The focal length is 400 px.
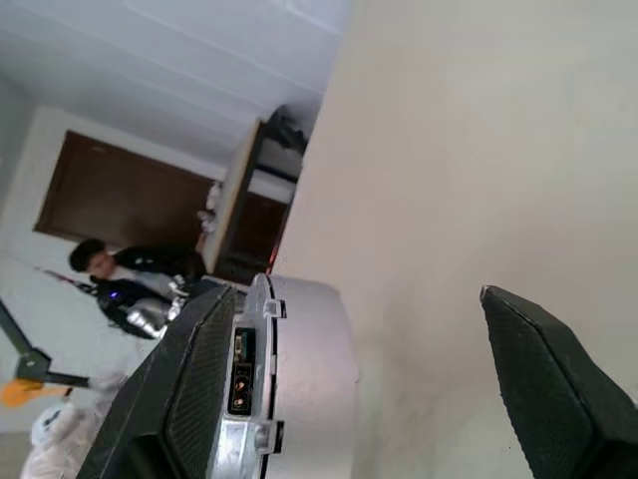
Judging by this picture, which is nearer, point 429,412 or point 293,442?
point 293,442

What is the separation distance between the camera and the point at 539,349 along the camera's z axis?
0.077 metres

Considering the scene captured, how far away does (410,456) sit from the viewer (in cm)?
21.8

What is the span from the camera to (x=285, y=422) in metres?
0.127

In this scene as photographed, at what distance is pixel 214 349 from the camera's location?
8.7 cm

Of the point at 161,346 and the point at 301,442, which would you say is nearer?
the point at 161,346

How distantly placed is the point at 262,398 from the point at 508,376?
0.244ft

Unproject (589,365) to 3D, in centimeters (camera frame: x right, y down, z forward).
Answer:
(5.1, 2.3, 7.1)

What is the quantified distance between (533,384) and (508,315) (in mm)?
17

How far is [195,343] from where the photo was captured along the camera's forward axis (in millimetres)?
77

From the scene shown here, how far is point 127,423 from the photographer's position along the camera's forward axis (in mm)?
62

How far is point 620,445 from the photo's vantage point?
2.41 inches

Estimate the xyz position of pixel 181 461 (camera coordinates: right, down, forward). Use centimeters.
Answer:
(-2.2, 3.7, 6.5)

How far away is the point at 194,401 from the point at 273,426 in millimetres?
62

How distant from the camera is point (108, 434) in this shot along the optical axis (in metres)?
0.062

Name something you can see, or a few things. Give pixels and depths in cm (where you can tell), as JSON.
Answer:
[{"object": "housing", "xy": [299, 379], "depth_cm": 13.3}, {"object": "person", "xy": [109, 264]}]

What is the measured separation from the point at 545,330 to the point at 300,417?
82 mm

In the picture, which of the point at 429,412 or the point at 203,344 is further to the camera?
the point at 429,412
